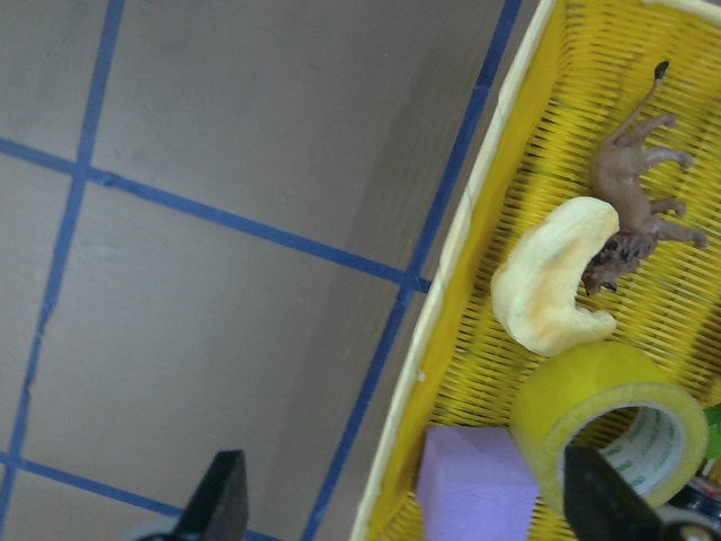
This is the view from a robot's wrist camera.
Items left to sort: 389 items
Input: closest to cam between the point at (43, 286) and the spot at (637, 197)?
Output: the spot at (637, 197)
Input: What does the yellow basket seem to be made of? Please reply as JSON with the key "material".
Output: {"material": "plastic"}
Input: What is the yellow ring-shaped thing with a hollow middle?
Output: A roll of tape
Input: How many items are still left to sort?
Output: There are 389 items left to sort.
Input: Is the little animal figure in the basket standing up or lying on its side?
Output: Lying on its side
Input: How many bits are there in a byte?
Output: Eight bits
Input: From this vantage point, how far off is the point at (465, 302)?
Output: 34.5 cm
